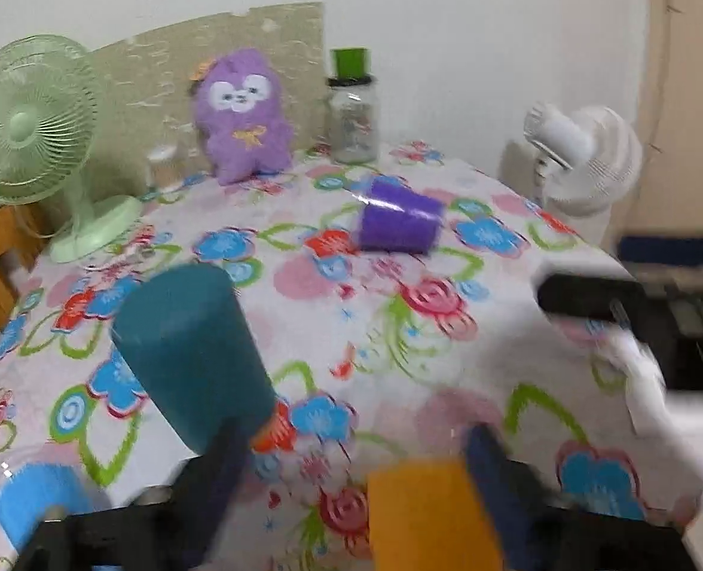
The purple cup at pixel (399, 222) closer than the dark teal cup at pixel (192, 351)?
No.

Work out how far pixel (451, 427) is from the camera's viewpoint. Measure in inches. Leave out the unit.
8.0

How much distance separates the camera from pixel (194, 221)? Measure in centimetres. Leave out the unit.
44.2

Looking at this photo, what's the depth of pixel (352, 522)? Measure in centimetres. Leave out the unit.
16.2

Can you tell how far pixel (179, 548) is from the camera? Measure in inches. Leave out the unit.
2.1

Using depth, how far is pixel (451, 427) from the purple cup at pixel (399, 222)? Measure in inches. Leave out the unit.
7.2

